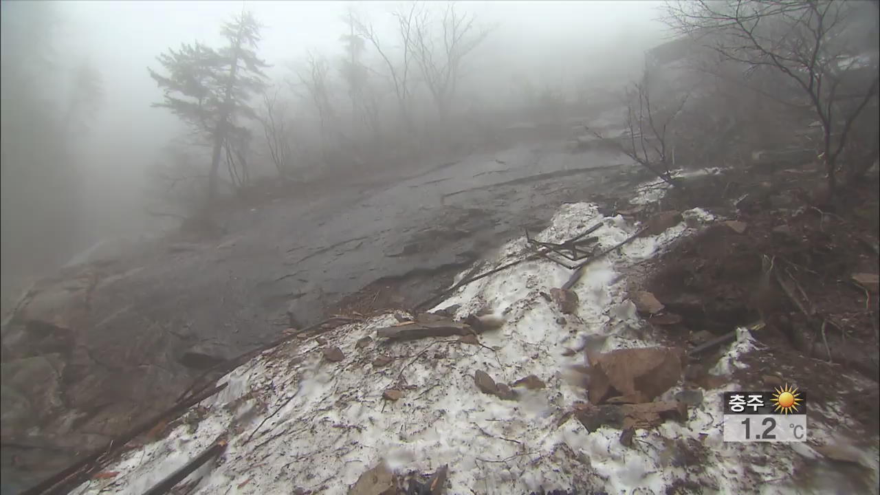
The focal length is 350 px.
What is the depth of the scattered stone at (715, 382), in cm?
341.0
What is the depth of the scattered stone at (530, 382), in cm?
398.2
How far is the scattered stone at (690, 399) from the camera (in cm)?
335.4
